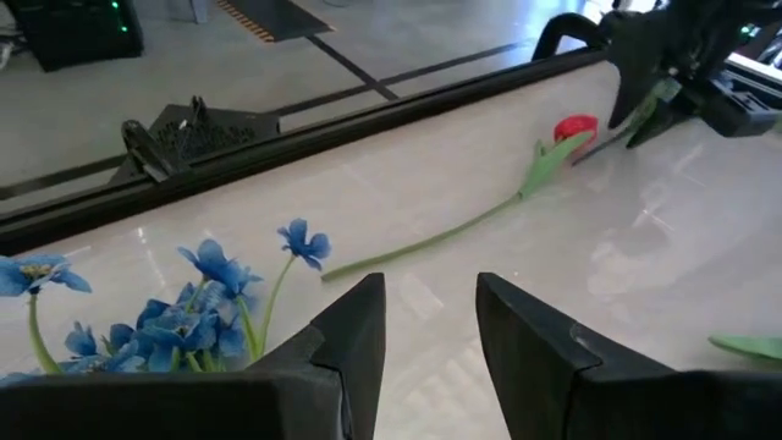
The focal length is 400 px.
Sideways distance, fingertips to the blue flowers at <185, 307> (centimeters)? left by 12.5
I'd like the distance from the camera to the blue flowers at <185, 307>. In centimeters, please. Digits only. 21.5
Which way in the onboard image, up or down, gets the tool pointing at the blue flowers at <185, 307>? down
